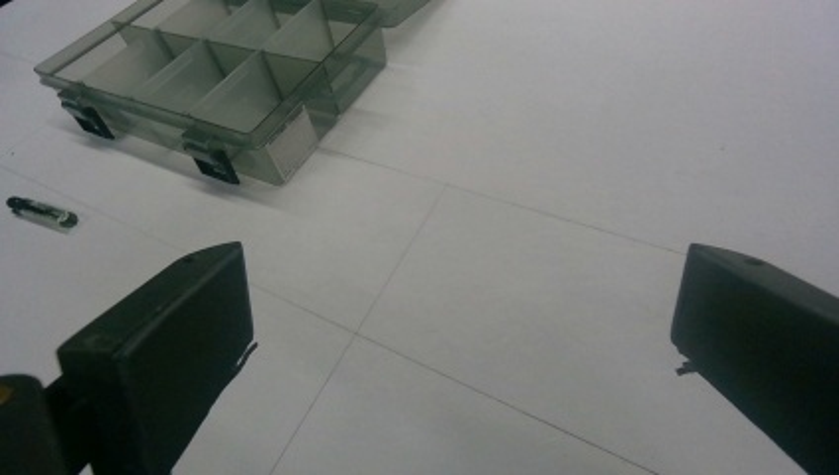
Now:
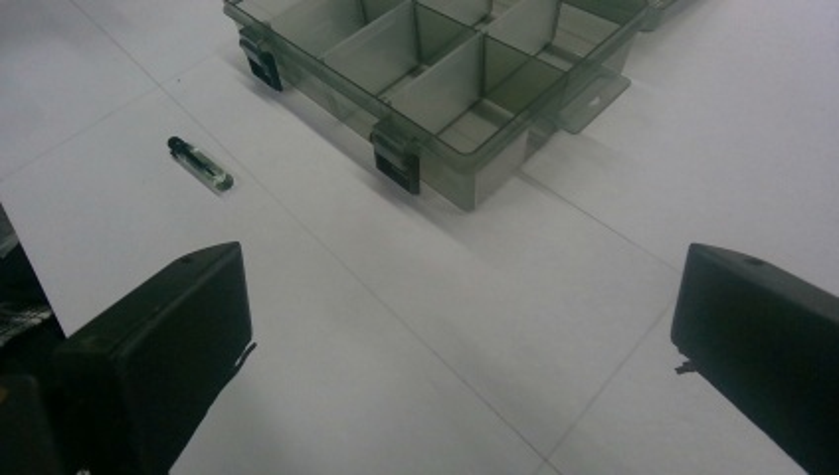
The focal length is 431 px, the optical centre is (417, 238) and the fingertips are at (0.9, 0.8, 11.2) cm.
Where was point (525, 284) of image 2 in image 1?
[330, 222]
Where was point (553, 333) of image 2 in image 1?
[354, 249]
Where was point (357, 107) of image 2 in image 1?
[169, 128]
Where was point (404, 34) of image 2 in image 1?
[207, 69]
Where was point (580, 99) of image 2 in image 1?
[341, 80]
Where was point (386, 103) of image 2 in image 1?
[187, 115]
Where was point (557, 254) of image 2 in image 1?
[351, 196]
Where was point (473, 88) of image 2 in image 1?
[271, 95]
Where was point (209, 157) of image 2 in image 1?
[50, 205]
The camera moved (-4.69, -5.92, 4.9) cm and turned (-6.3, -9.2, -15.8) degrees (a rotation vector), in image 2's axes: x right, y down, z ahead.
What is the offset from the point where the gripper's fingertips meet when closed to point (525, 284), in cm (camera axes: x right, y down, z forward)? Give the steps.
Same point in image 1: (330, 222)
Lens distortion: small
Without the rotation = (330, 222) rotated by (6.3, 9.2, 15.8) degrees = (413, 162)
Shift in y = 162 - 284 = -122 px
Pixels from centre = 162 - 238 = -76 px
Depth = (focal length · move down - pixels from centre · move ahead) / shift = (431 · (-5.92) - (-76) · 4.9) / (-122) = (-2551.52 - (-372.4)) / (-122) = -2179.12 / (-122) = 17.9 cm
Right of the camera = (x - centre x) · depth / focal length = (525 - 417) · 17.9 / 431 = 4.5 cm
Down from the camera = (y - centre y) · depth / focal length = (284 - 238) · 17.9 / 431 = 1.9 cm
From the fingertips = (right, down, depth) - fingertips = (4.5, 1.9, 17.9) - (0.9, 0.8, 11.2) = (3.6, 1.1, 6.7) cm
Between the fingers? no
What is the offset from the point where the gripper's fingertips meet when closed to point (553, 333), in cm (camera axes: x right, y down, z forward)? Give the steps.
Same point in image 1: (354, 249)
Lens distortion: small
Without the rotation = (354, 249) rotated by (6.3, 9.2, 15.8) degrees = (429, 194)
Shift in y = 194 - 333 = -139 px
Pixels from centre = 194 - 238 = -44 px
Depth = (focal length · move down - pixels from centre · move ahead) / shift = (431 · (-5.92) - (-44) · 4.9) / (-139) = (-2551.52 - (-215.6)) / (-139) = -2335.92 / (-139) = 16.8 cm
Right of the camera = (x - centre x) · depth / focal length = (553 - 417) · 16.8 / 431 = 5.3 cm
Down from the camera = (y - centre y) · depth / focal length = (333 - 238) · 16.8 / 431 = 3.7 cm
From the fingertips = (right, down, depth) - fingertips = (5.3, 3.7, 16.8) - (0.9, 0.8, 11.2) = (4.4, 2.9, 5.6) cm
Between the fingers? no
